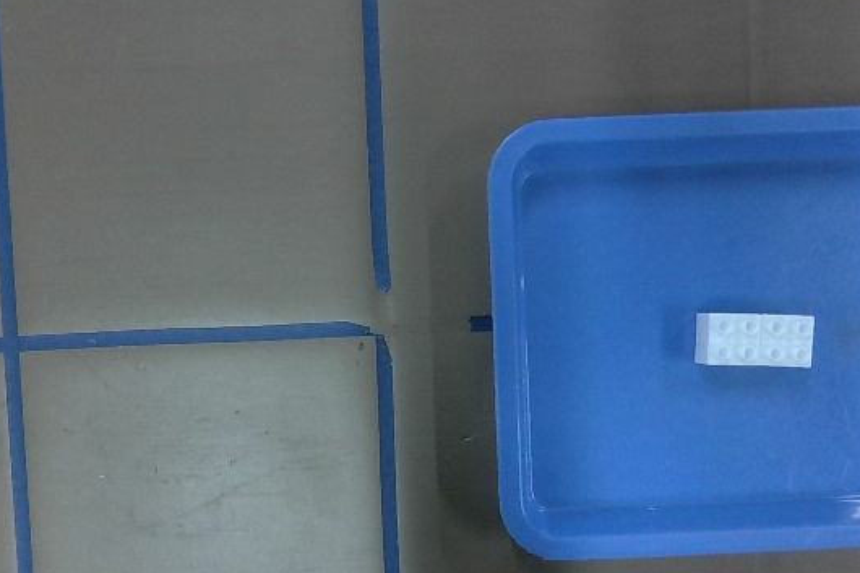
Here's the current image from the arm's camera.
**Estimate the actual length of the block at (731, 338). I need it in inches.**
2.7 inches.

